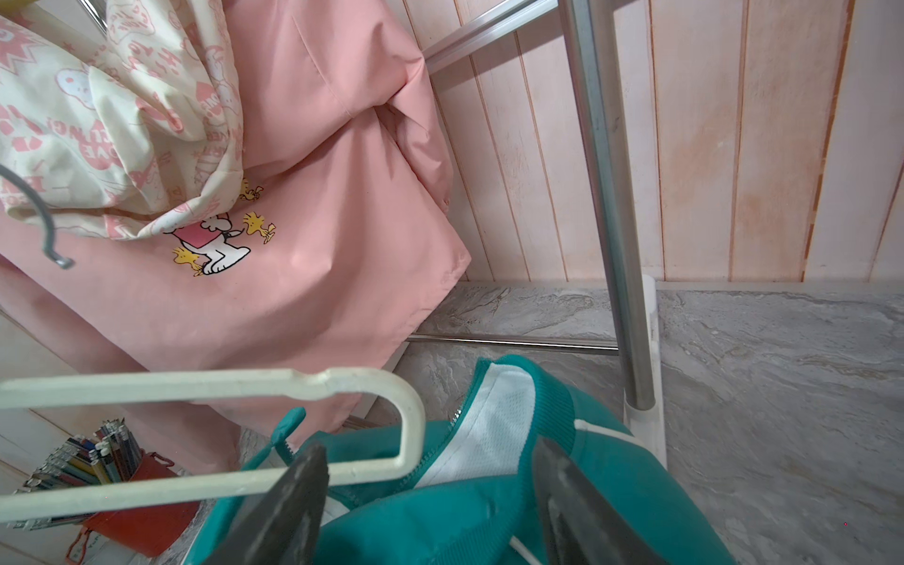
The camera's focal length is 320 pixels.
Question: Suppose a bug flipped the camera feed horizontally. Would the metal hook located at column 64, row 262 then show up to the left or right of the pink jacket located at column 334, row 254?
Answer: Right.

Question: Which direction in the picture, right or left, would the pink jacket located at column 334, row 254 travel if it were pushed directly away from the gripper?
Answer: Left.

